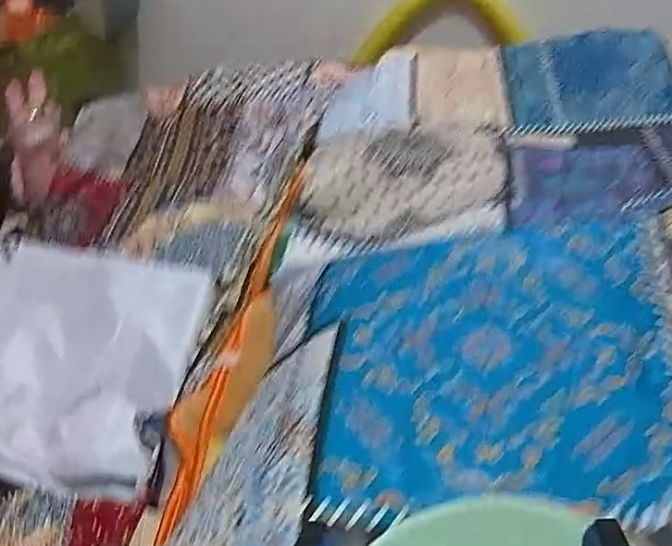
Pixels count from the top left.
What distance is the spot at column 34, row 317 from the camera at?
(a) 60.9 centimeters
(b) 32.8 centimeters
(a) 60.9 centimeters
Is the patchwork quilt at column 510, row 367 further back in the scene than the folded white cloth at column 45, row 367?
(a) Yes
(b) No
(b) No
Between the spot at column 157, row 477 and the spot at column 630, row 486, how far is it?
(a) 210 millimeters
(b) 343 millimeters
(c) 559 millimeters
(b) 343 millimeters
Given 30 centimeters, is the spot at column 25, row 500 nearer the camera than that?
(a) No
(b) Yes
(a) No
